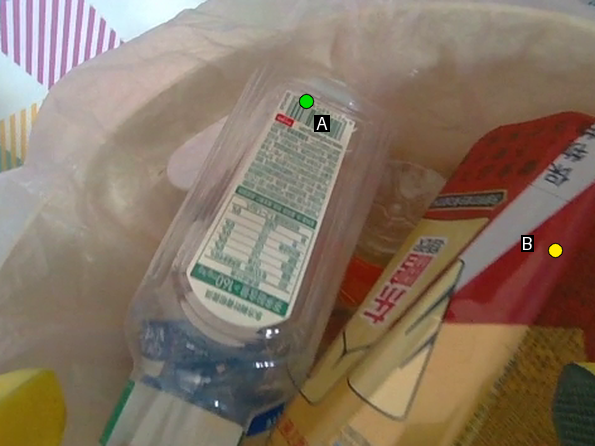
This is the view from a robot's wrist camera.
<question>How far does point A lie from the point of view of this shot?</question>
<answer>Approx. 6.7 inches.</answer>
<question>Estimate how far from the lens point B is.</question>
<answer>Approx. 5.2 inches.</answer>
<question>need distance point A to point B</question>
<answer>Approx. 3.6 inches.</answer>
